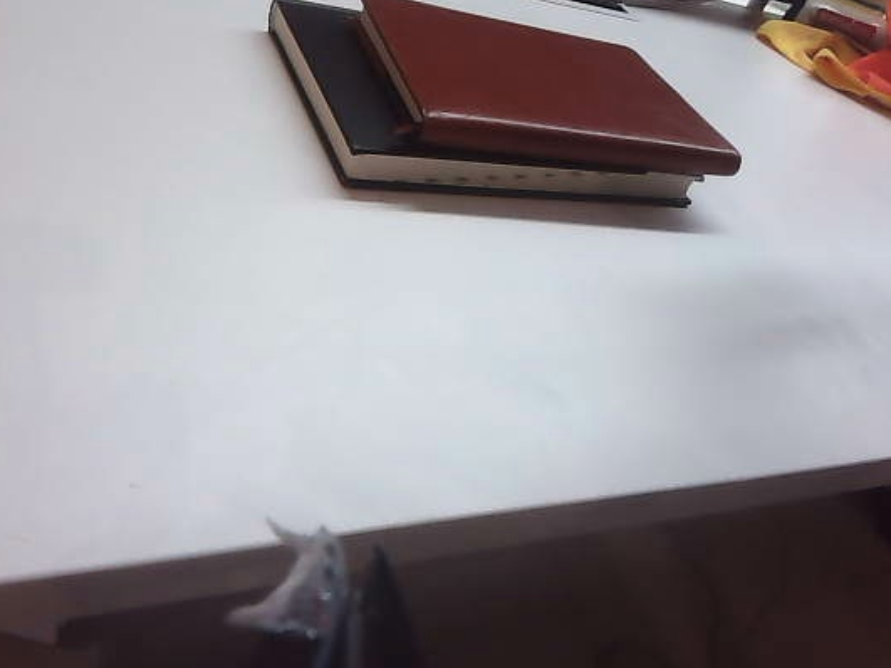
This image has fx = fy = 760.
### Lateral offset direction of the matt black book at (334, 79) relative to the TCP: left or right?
From what I can see, left.

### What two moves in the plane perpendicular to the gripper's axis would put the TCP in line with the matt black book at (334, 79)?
Move the gripper 0.043 m left and 0.031 m down.

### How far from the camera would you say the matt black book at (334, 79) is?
0.411 m or so.

